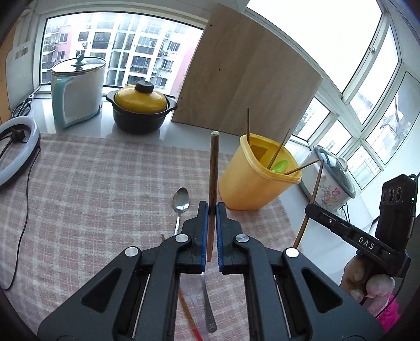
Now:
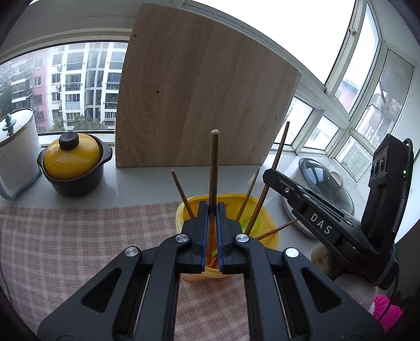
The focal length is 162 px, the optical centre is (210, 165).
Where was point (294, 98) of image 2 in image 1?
[314, 98]
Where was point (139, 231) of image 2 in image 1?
[192, 166]
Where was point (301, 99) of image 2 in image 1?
[320, 101]
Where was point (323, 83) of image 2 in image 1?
[340, 91]
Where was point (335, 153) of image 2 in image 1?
[346, 158]
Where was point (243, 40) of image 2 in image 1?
[283, 46]
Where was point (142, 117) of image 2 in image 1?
[204, 85]
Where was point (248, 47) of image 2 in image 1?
[285, 51]
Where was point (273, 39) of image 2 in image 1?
[304, 48]
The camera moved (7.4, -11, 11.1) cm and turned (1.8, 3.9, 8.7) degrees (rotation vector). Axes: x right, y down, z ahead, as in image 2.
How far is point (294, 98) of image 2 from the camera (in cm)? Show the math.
Same point in image 1: (314, 98)
Lens distortion: too large to triangulate
Estimated depth ≈ 67.3 cm
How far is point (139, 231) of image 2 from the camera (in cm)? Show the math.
Same point in image 1: (192, 166)
Lens distortion: too large to triangulate
Estimated depth ≈ 28.2 cm
